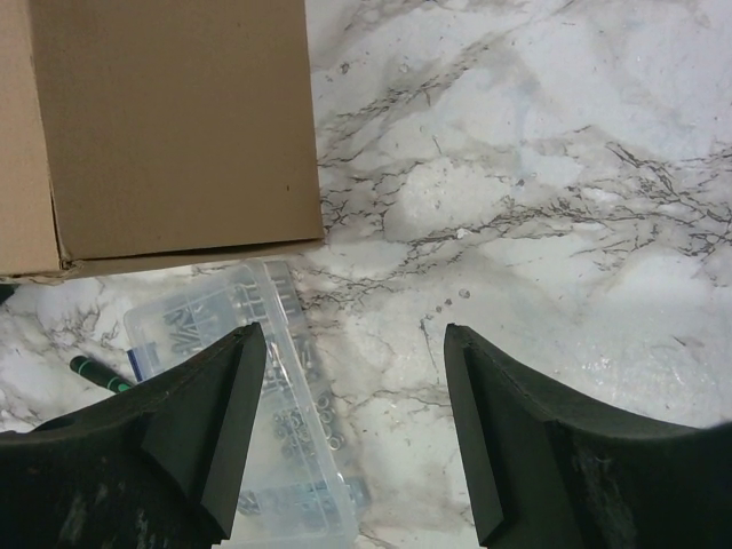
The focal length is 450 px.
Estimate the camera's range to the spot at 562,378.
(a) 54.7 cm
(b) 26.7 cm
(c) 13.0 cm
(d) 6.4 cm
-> b
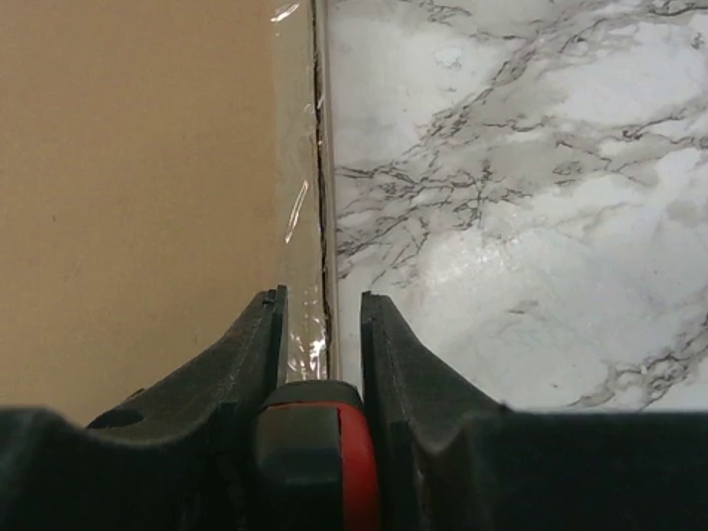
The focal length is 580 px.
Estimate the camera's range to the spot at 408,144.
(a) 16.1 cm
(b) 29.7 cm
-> b
